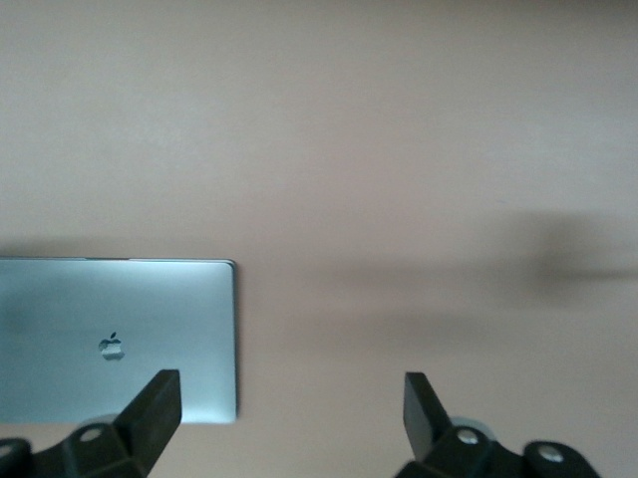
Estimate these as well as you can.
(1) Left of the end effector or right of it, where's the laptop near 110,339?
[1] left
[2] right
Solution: [1]
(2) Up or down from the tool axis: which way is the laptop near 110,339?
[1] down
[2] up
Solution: [1]
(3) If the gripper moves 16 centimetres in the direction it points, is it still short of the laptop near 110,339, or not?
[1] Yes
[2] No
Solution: [1]
